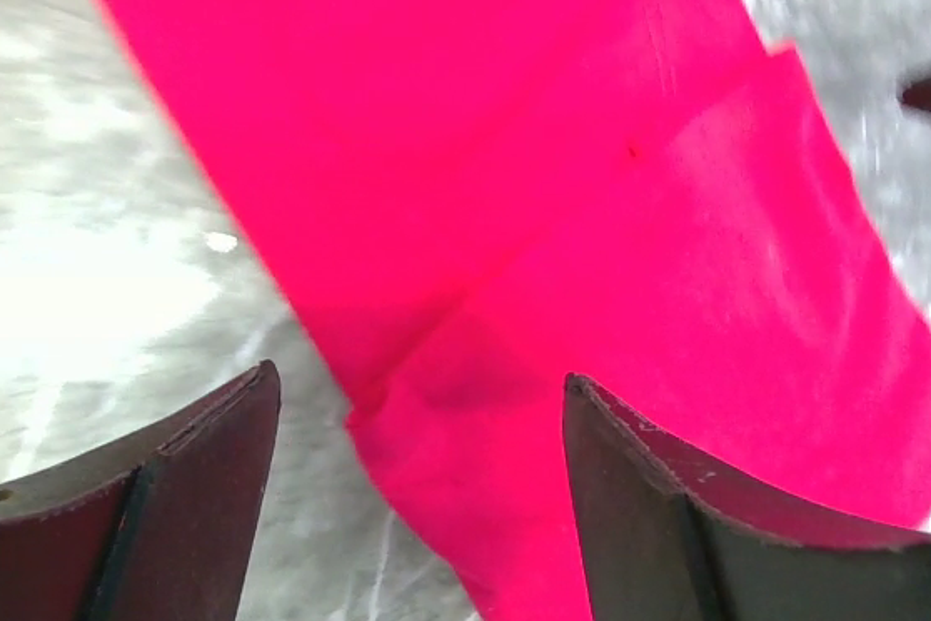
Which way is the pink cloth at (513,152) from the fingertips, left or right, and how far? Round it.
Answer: 3 cm right.
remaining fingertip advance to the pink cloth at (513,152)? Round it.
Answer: 13 cm.
